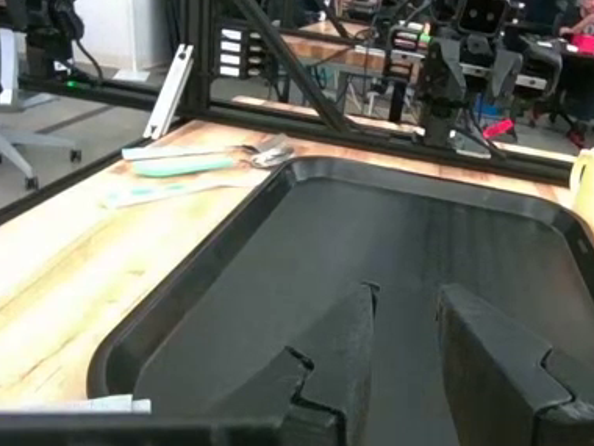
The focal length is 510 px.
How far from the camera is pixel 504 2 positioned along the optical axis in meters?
0.504

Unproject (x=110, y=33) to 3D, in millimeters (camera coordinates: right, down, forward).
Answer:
(-1338, -1376, 3910)

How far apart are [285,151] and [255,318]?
13.11 inches

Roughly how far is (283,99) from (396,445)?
657mm

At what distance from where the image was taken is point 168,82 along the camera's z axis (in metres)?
0.735

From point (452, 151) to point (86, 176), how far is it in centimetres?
45.5

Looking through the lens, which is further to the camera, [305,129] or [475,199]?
[305,129]

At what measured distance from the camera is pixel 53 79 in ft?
2.746

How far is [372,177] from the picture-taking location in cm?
62.1

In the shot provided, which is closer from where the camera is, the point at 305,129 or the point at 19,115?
the point at 305,129

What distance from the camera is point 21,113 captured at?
3.093 m

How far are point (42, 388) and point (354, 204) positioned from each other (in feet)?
1.133

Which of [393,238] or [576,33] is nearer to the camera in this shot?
[393,238]

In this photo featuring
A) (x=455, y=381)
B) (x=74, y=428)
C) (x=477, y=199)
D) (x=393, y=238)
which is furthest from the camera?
(x=477, y=199)

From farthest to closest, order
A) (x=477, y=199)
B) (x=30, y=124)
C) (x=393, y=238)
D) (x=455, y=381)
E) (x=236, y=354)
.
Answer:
(x=30, y=124) → (x=477, y=199) → (x=393, y=238) → (x=236, y=354) → (x=455, y=381)

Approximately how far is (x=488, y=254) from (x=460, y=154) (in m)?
0.239

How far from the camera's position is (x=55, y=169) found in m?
2.490

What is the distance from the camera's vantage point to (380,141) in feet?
2.349

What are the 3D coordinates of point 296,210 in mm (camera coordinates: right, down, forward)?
(1, -13, 542)

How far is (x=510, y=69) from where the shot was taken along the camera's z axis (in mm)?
510

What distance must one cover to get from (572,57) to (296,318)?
3.506 metres

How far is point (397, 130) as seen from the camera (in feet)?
2.455

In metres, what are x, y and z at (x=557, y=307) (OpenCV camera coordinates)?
(0.224, 0.073, 0.411)
